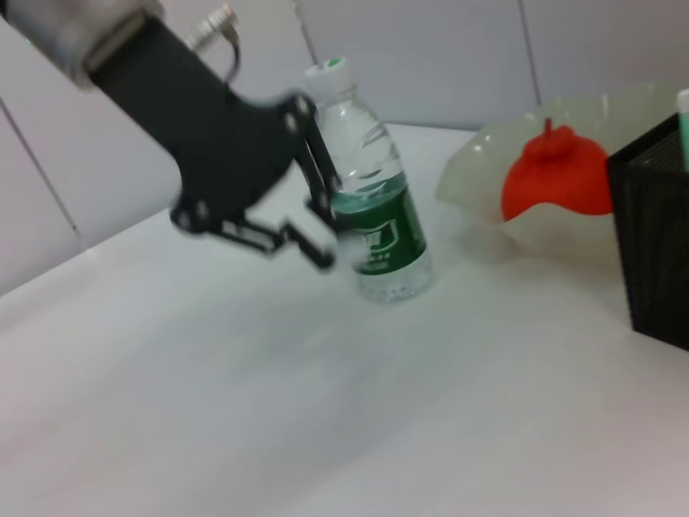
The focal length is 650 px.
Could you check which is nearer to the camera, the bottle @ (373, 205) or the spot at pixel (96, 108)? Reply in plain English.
Measured from the camera, the closer of the bottle @ (373, 205) and the spot at pixel (96, 108) is the bottle @ (373, 205).

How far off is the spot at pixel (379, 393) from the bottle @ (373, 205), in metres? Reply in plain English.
The spot at pixel (379, 393) lies at a distance from the bottle @ (373, 205) of about 0.129 m.

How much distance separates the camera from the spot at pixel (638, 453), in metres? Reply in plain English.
The spot at pixel (638, 453) sits 0.309 m from the camera.

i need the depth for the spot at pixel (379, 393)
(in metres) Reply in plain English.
From the lens, the spot at pixel (379, 393) is about 0.408 m away.

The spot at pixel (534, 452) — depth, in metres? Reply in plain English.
The distance between the lens and the spot at pixel (534, 452) is 0.329 m.

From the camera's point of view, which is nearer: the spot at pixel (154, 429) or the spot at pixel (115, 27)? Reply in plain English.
When the spot at pixel (154, 429) and the spot at pixel (115, 27) are compared by distance to the camera, the closer is the spot at pixel (115, 27).

